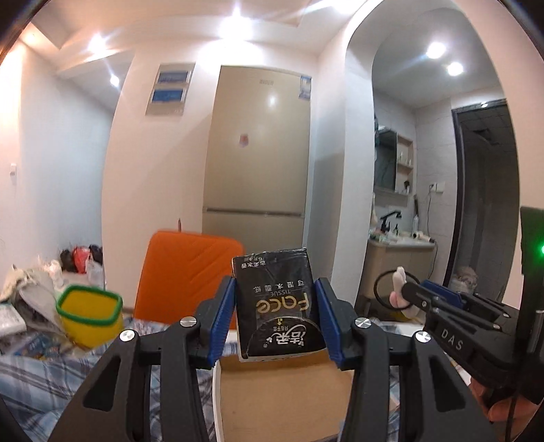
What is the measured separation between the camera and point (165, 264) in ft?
1.970

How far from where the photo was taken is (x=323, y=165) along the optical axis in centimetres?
145.6

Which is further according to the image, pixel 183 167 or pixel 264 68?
pixel 183 167

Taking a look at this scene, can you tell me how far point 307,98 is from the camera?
1031 millimetres

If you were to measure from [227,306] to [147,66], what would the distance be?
2.051 metres

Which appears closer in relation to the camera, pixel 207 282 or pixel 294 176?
pixel 207 282

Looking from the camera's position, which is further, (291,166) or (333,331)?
(291,166)

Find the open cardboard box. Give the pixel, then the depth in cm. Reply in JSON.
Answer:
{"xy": [284, 394], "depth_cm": 24.8}

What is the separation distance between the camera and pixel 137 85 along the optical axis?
4.008 ft

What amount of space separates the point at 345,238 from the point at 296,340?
4.033 ft

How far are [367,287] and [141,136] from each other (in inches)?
79.93

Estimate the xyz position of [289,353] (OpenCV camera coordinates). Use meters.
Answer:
(0.009, 0.066, 0.091)

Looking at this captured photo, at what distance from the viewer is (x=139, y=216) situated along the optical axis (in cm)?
136.5

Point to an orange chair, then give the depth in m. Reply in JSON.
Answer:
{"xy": [184, 272], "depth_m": 0.595}

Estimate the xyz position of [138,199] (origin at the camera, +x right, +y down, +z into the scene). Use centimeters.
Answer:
(-99.4, -16.3, 134.9)

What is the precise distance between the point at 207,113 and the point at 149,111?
1.573 feet

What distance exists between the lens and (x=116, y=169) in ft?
4.187

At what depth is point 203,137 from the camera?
140.7 cm

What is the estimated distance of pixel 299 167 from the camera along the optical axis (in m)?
1.061

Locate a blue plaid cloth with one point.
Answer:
(38,376)
